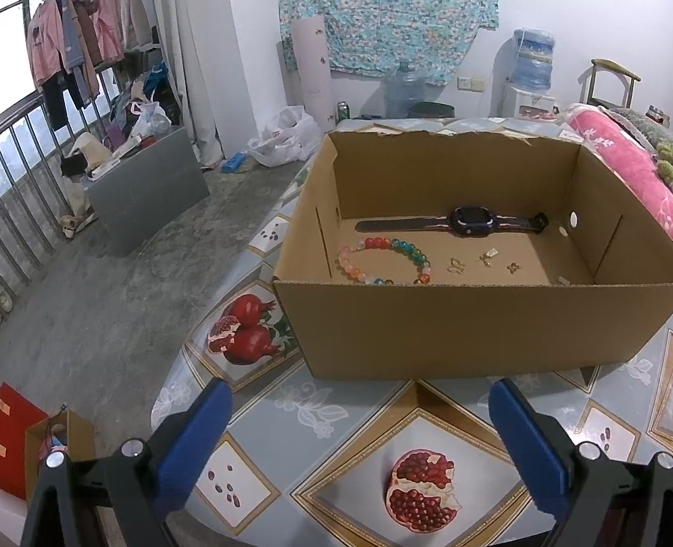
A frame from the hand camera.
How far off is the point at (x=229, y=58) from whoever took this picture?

Depth: 126.9 centimetres.

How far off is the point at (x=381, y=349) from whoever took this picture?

Depth: 19.4 centimetres.

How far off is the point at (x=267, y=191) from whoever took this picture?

Depth: 136.7 centimetres.

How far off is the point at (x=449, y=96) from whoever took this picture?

Depth: 164.5 centimetres.

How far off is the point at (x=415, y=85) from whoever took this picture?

Depth: 157.4 centimetres.

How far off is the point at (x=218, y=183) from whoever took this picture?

Depth: 152.0 centimetres.

